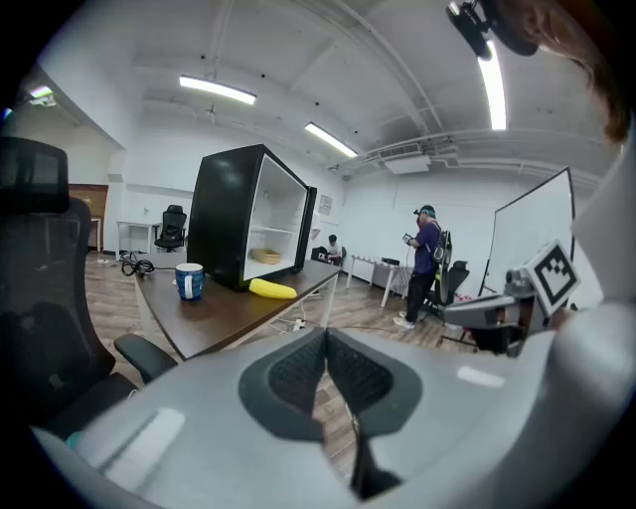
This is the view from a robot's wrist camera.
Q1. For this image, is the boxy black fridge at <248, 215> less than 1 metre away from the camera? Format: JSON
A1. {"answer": true}

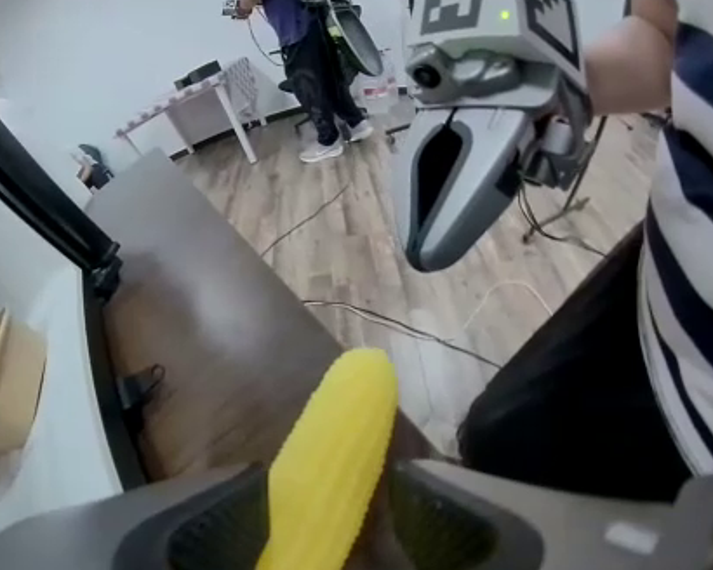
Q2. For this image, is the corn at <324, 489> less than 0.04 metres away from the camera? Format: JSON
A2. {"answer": false}

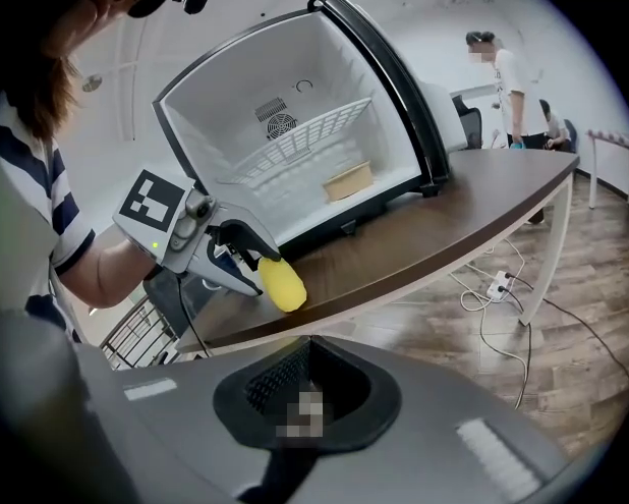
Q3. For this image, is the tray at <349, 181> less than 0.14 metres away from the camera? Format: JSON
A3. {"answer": false}

